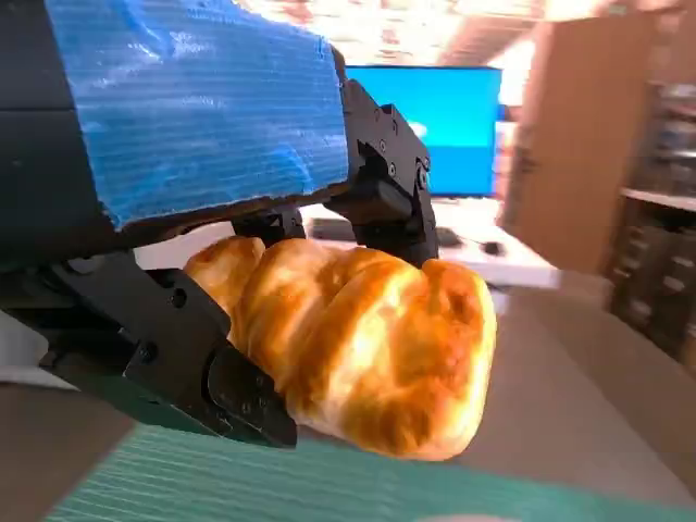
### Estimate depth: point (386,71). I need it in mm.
The depth is 1145 mm.

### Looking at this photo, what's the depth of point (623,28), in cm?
Close to 258.8 cm.

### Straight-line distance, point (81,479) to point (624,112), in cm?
About 321.5 cm.

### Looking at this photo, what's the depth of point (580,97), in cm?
The camera is 281.9 cm from point (580,97).

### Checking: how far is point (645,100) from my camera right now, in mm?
Estimated at 2557 mm.

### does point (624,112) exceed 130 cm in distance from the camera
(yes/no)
yes

